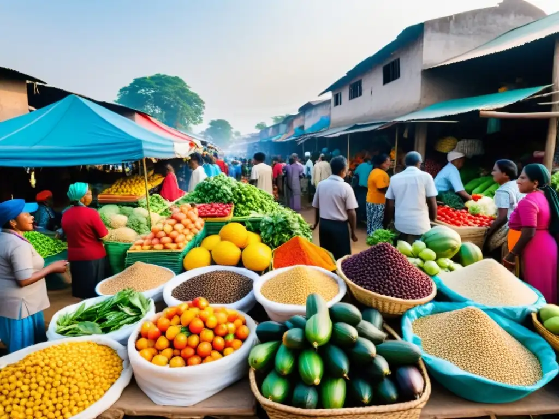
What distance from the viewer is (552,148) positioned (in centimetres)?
556

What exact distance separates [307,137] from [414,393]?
1648 cm

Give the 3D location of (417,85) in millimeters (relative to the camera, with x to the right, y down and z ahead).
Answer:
(4210, -3778, 9398)

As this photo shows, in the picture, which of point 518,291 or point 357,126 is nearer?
point 518,291

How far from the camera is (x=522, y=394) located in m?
1.62

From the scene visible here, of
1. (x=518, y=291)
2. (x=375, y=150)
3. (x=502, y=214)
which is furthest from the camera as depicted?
(x=375, y=150)

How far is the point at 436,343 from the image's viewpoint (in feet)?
6.26

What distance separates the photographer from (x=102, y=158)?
4254 millimetres

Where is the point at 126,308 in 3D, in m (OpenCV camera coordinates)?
(-1.22, 0.79, 2.48)

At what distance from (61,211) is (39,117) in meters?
2.09

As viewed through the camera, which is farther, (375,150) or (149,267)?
(375,150)

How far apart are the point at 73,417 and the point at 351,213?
3.39 meters

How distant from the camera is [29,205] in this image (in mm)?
3115

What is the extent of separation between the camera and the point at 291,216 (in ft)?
12.3

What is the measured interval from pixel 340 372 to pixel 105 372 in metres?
1.42

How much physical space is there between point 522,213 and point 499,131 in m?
6.36

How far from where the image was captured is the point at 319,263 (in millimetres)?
2961

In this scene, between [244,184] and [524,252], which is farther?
[244,184]

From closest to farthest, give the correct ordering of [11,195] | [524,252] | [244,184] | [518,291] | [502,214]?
[518,291]
[524,252]
[502,214]
[244,184]
[11,195]

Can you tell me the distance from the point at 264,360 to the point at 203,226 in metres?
2.69

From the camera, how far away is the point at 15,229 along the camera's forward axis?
2.47m

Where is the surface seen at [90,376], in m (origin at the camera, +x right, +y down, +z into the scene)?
(-1.10, 0.97, 1.80)

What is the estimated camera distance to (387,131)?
1104 centimetres
